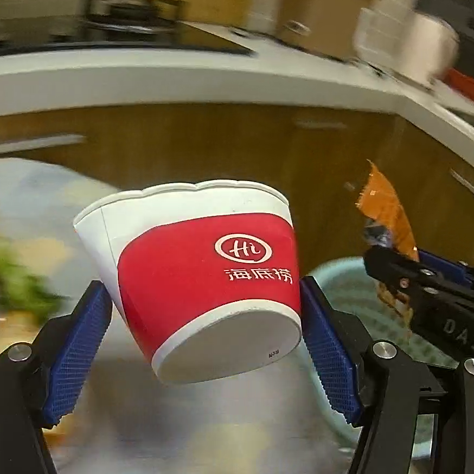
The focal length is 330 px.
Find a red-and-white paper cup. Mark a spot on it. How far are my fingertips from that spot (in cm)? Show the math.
Where the fingertips would meet: at (203, 288), depth: about 13.1 cm
Red-and-white paper cup: at (199, 271), depth: about 9.4 cm
Forward = object depth - fingertip depth = 9.4 - 13.1 = -3.7 cm
Right of the fingertips: about -0.1 cm
Down from the fingertips: about -1.5 cm
Distance = sqrt(forward^2 + right^2 + down^2) = sqrt((-3.7)^2 + (-0.1)^2 + (-1.5)^2) = 4.0 cm
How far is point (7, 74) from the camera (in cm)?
29.5
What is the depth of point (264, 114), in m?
0.516
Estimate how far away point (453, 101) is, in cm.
82.3
